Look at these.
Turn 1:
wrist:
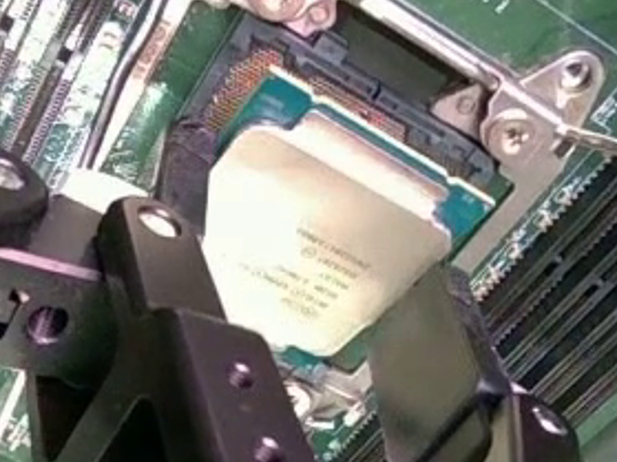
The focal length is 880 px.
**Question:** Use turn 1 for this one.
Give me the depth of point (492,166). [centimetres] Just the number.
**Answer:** 15.6

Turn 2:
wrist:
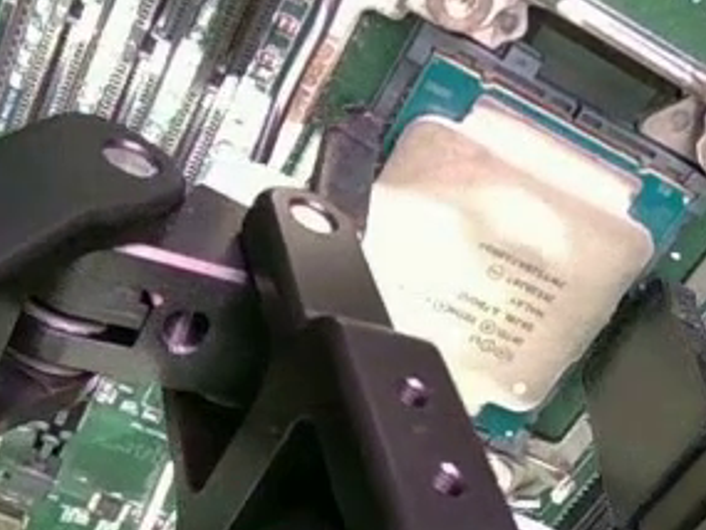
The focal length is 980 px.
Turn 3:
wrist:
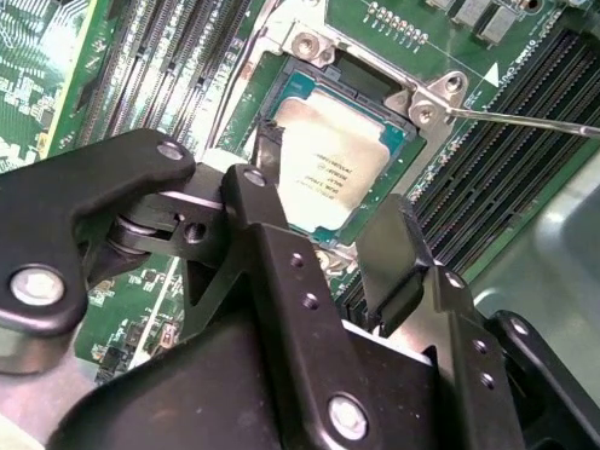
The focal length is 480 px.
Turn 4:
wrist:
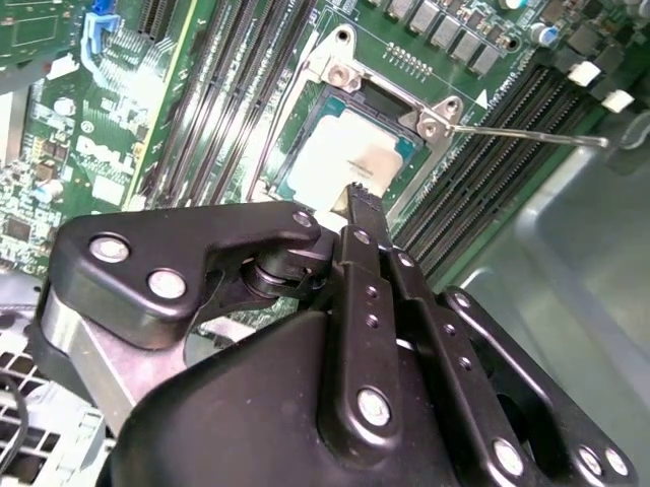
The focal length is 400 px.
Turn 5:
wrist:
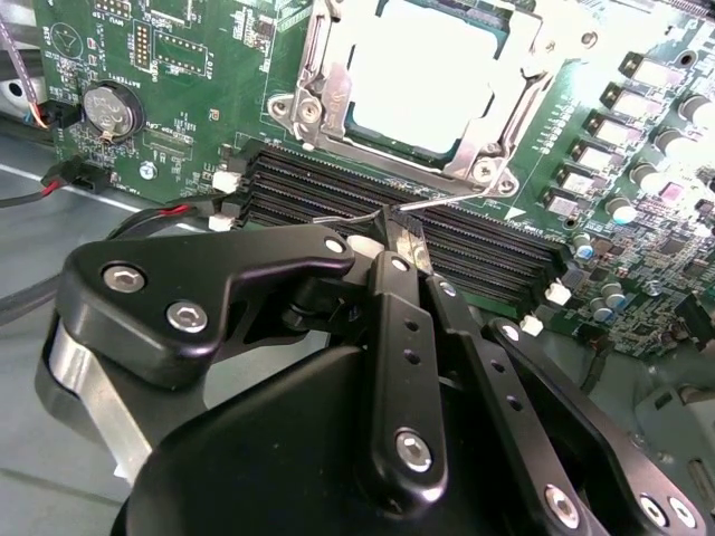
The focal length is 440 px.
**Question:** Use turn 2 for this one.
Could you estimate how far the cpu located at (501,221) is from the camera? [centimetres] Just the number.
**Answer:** 14.5

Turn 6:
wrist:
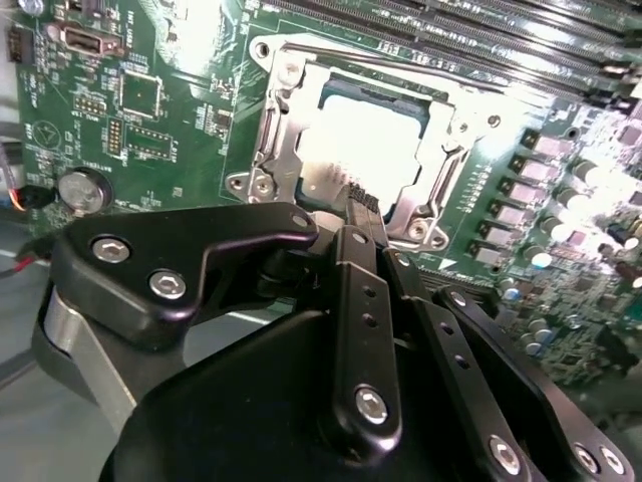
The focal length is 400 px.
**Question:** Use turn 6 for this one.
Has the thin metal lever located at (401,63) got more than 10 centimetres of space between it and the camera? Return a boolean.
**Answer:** True

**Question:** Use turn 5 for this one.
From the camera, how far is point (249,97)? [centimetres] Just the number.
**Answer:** 17.0

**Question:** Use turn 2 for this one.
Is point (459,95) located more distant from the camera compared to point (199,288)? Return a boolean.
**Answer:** True

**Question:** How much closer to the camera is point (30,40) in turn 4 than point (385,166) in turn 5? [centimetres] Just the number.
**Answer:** 5.7

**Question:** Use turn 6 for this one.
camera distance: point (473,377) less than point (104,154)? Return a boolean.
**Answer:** True

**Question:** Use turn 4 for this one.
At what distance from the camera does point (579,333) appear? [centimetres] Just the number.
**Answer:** 15.2

